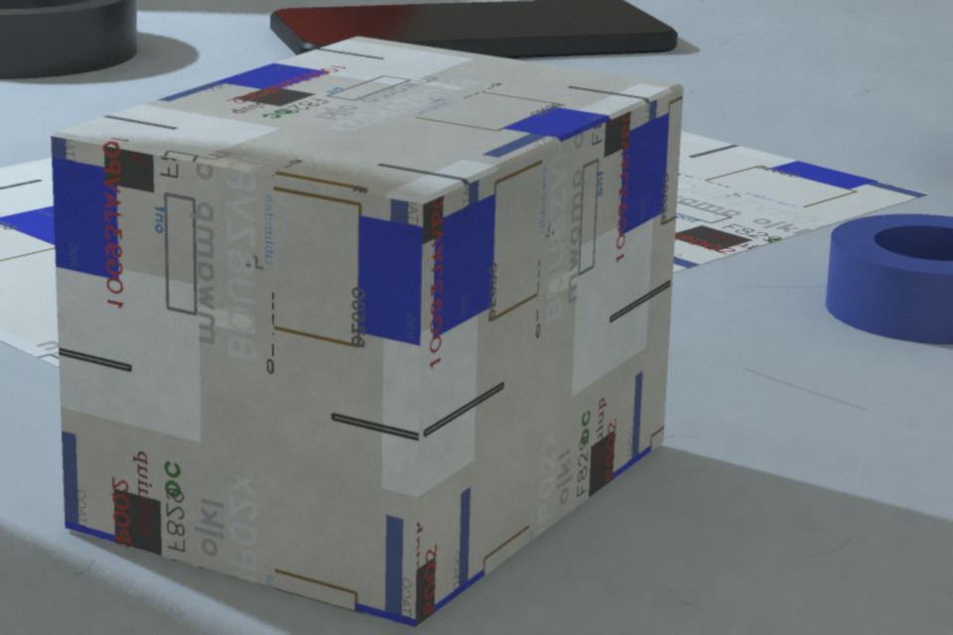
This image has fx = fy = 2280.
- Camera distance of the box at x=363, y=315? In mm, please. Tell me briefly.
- In this image, the depth of the box at x=363, y=315 is roughly 411 mm.
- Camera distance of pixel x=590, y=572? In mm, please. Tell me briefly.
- In this image, the depth of pixel x=590, y=572 is roughly 451 mm.
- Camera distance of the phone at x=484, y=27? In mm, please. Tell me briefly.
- In this image, the depth of the phone at x=484, y=27 is roughly 908 mm.
